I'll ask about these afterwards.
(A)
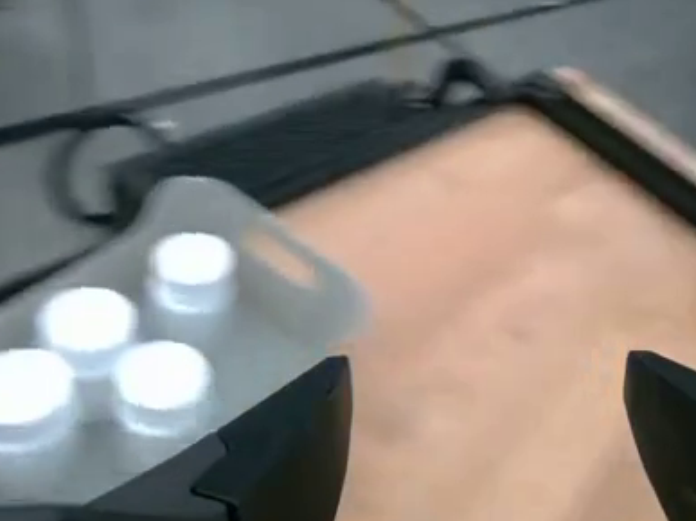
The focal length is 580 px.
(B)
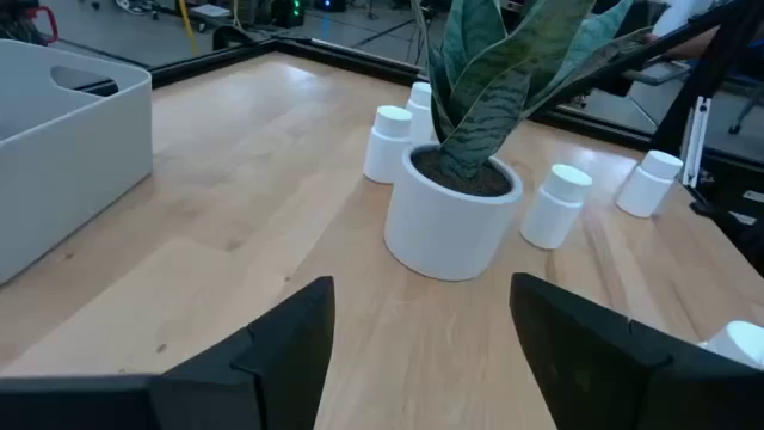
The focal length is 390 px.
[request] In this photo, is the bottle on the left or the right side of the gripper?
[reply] right
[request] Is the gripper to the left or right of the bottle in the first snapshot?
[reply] right
